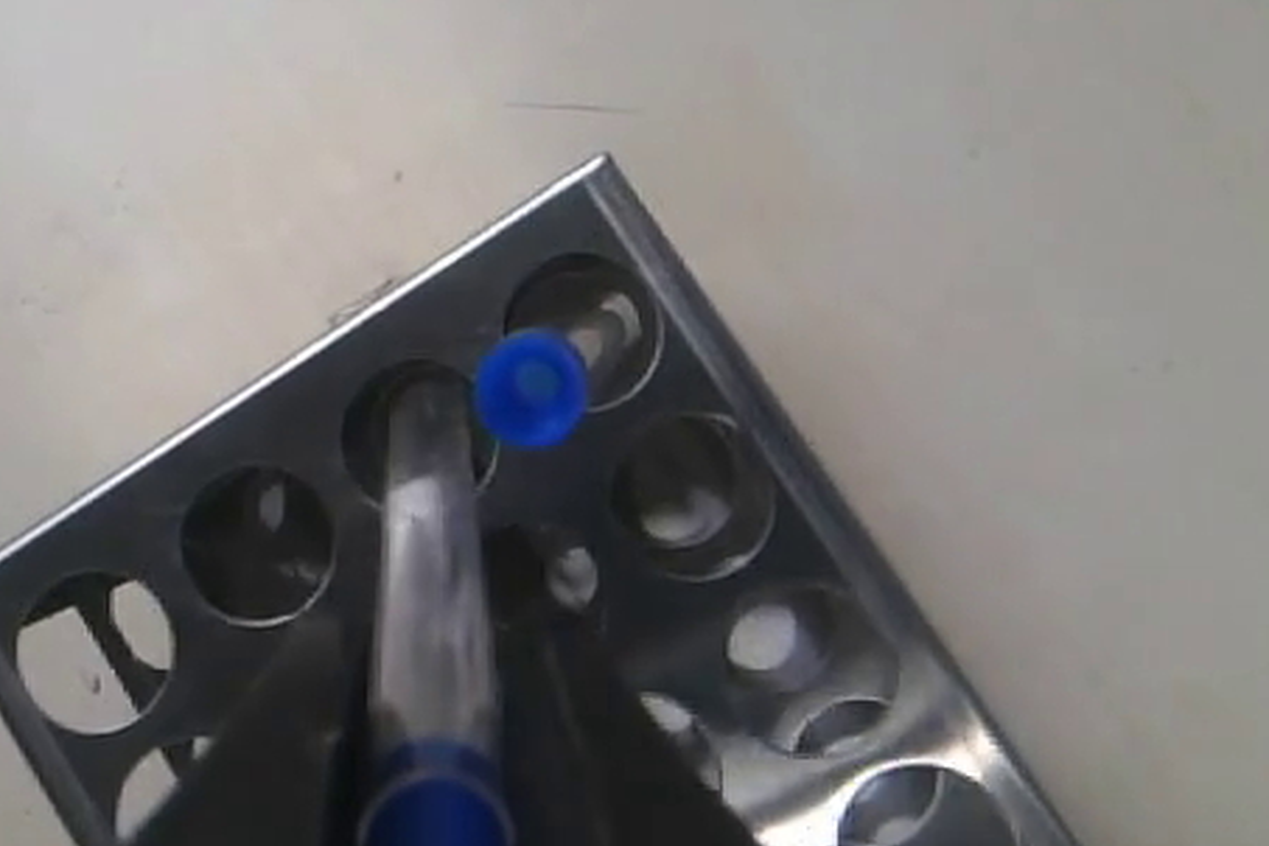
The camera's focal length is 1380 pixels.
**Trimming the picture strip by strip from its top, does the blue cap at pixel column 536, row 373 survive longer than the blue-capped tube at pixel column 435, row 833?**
No

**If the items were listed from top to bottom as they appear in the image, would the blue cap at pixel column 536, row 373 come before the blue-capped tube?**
Yes

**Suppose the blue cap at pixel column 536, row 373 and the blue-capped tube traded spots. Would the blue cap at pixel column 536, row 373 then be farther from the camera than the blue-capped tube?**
No

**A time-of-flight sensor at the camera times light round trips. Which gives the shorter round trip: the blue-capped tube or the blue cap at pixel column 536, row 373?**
The blue-capped tube

